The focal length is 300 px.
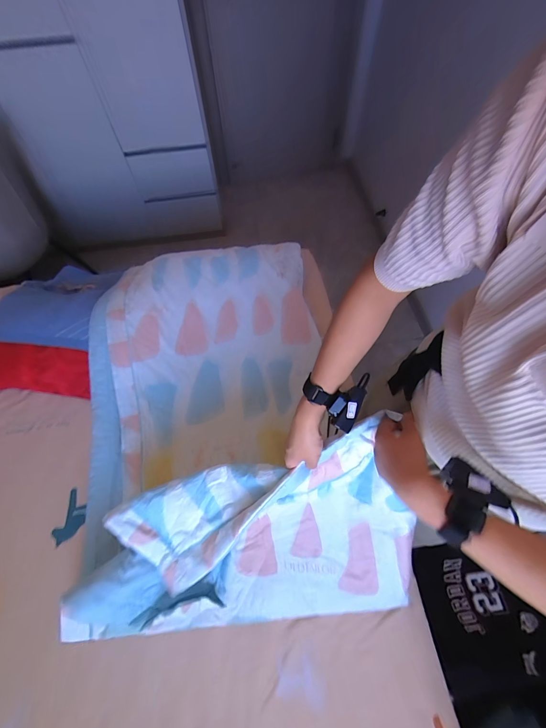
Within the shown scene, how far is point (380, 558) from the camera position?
62.8cm

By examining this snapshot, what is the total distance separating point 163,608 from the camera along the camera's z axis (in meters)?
0.675

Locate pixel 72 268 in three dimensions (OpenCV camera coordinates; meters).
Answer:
(-0.793, -0.377, 1.189)

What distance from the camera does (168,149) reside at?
4.939ft

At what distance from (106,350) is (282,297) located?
1.884 ft

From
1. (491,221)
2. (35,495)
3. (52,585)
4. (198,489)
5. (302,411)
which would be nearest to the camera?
(491,221)

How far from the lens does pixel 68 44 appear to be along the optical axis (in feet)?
3.233

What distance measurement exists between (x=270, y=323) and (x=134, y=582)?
74.0 cm

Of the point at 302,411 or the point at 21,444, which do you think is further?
the point at 21,444

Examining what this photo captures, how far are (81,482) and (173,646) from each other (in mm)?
470

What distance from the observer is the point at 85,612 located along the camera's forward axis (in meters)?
0.590

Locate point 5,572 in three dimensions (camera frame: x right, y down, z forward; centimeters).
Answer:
(-65.0, 50.5, 73.0)

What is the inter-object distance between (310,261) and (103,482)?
99.1 centimetres

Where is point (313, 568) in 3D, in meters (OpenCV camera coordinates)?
(0.091, 0.455, 0.671)

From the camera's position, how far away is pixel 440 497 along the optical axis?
34.2 centimetres

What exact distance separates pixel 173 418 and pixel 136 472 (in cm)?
17.2

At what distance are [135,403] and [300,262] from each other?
2.460ft

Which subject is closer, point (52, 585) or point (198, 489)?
point (198, 489)

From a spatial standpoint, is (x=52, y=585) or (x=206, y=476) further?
(x=52, y=585)

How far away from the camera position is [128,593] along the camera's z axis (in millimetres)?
622

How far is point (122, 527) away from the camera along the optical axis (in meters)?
0.620

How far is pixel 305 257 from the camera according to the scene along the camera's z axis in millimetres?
1145

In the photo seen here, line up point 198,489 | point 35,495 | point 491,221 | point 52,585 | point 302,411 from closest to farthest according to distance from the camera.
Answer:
1. point 491,221
2. point 302,411
3. point 198,489
4. point 52,585
5. point 35,495
